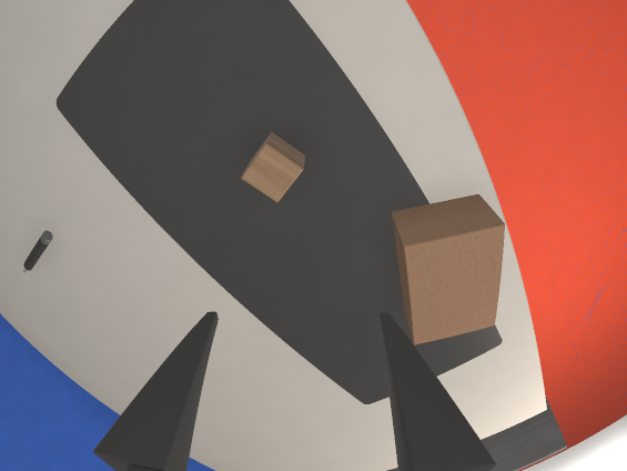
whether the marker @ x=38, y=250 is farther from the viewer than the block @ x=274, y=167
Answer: Yes
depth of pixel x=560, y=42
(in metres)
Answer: That's 0.826 m.
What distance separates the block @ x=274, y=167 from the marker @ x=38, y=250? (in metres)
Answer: Just about 0.383 m.
